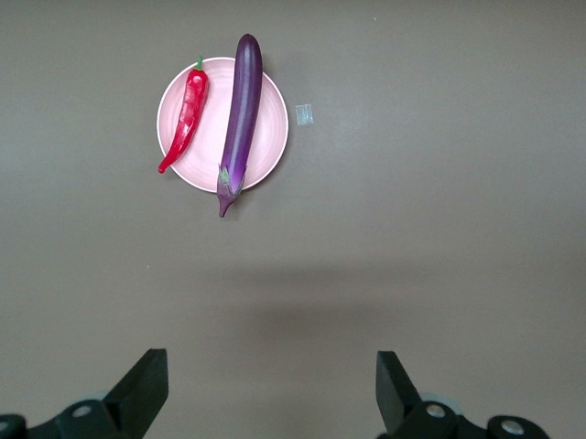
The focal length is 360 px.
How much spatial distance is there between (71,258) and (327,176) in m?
0.44

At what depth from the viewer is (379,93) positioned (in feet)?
1.74

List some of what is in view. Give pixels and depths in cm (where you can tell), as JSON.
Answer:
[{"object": "pale pink plate", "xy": [215, 138], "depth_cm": 54.8}, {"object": "purple eggplant", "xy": [242, 119], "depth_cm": 49.2}, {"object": "small clear scrap", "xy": [304, 113]}, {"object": "red chili", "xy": [185, 119], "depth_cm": 52.6}]

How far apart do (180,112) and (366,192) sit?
304 millimetres

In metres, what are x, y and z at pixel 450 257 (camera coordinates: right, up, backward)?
(0.239, -0.053, -0.548)

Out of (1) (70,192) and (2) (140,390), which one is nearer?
(2) (140,390)

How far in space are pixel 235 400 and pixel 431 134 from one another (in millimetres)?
533

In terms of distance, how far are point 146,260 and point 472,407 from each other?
1.916 ft

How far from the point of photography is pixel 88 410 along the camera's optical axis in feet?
0.34

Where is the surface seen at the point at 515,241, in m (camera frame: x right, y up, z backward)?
(0.335, -0.028, -0.538)

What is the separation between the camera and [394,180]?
541 millimetres

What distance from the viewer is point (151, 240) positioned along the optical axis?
0.57 meters

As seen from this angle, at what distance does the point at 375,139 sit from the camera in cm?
53.6

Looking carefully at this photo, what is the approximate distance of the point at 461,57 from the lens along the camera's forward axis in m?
0.52

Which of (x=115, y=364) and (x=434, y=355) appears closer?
(x=434, y=355)

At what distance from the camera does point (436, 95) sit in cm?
52.3

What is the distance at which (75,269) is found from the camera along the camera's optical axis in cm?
58.9

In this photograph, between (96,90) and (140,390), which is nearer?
(140,390)
